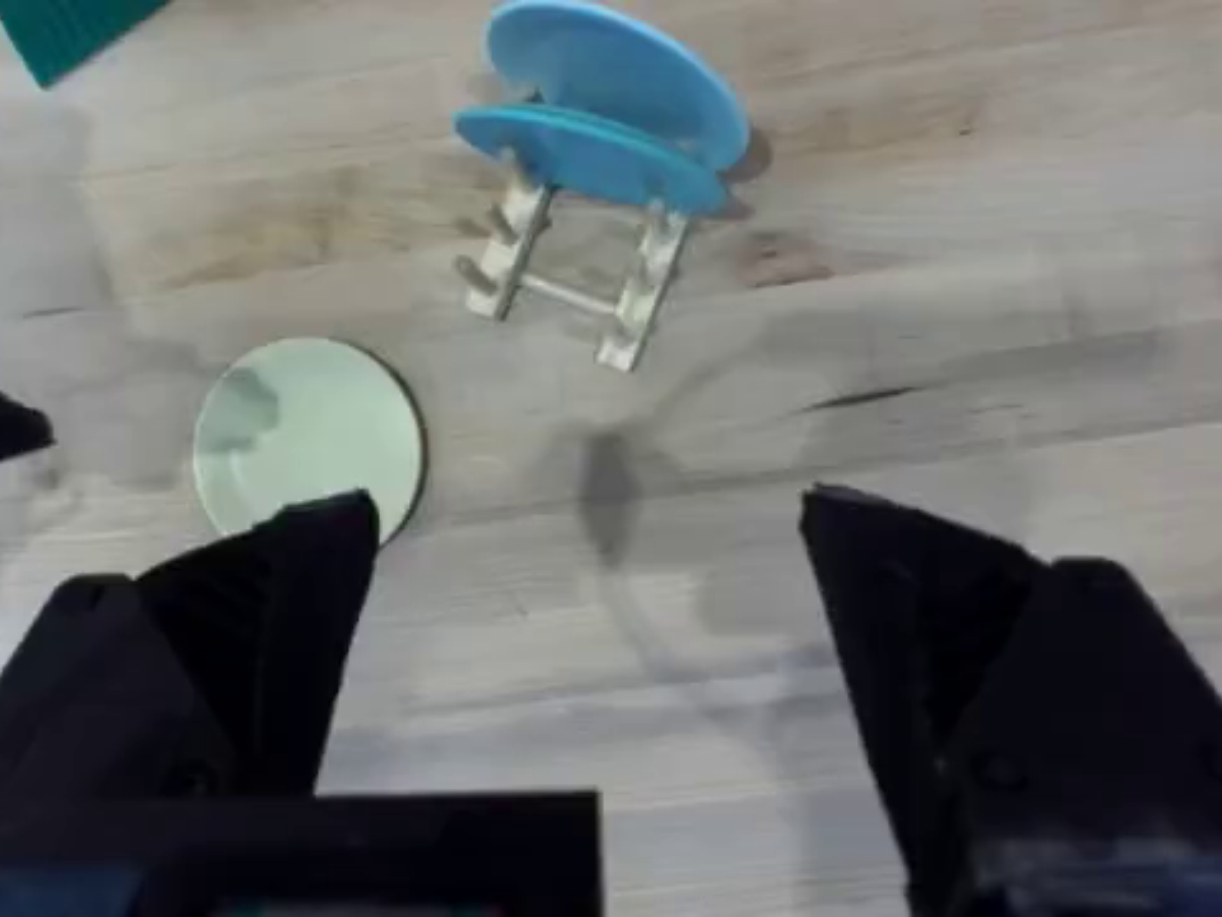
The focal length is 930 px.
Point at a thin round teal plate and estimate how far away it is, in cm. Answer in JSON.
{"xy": [586, 154], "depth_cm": 36.5}
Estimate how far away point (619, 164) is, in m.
0.363
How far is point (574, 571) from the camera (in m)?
0.447
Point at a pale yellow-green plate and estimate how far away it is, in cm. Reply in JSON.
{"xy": [309, 421], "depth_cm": 45.6}
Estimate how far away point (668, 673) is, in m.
0.442
